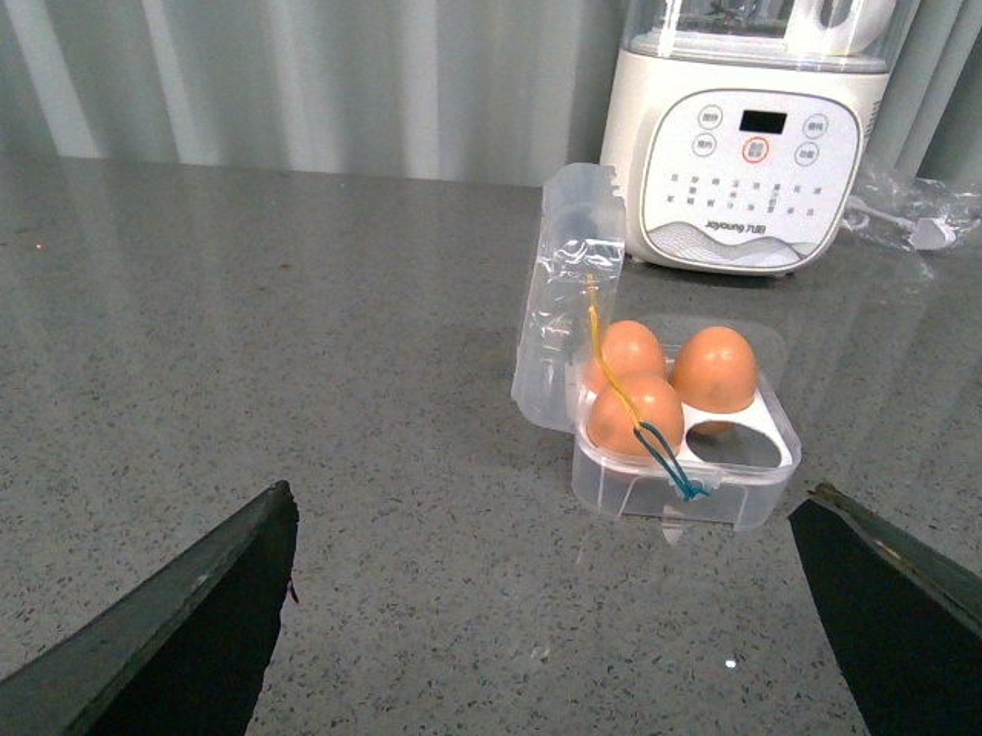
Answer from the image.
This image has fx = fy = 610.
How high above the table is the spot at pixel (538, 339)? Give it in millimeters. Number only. 79
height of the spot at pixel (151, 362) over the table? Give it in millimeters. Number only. 0
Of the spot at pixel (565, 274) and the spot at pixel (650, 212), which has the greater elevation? spot at pixel (565, 274)
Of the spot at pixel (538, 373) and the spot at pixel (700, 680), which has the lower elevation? spot at pixel (700, 680)
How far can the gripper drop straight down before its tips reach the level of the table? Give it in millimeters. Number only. 135
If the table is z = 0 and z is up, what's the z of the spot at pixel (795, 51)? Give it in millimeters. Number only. 181
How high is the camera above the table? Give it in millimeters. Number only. 207
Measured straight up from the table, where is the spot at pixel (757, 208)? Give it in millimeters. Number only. 73
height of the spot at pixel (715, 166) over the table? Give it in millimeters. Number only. 102
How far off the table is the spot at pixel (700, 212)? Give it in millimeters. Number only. 67
